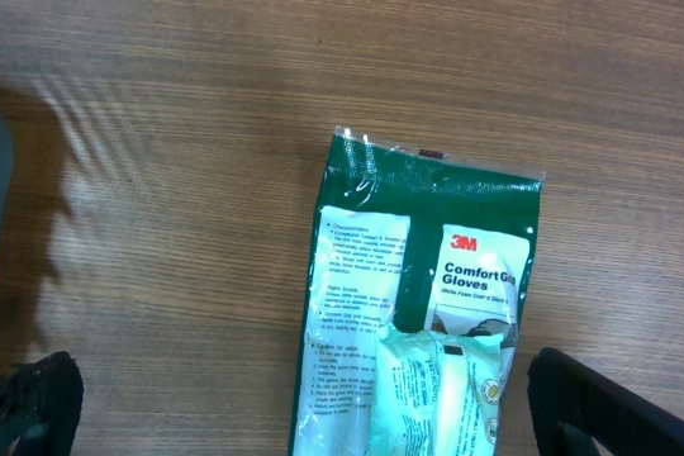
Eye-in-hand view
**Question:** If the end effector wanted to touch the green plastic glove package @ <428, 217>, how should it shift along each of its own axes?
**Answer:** 6.5 cm right, then 2.5 cm down, then 14.3 cm forward.

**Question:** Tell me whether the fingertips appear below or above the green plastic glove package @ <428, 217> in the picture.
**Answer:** Below.

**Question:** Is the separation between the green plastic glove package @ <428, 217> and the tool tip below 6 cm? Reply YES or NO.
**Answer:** NO.

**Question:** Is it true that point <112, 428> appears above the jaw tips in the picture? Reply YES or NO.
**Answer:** NO.

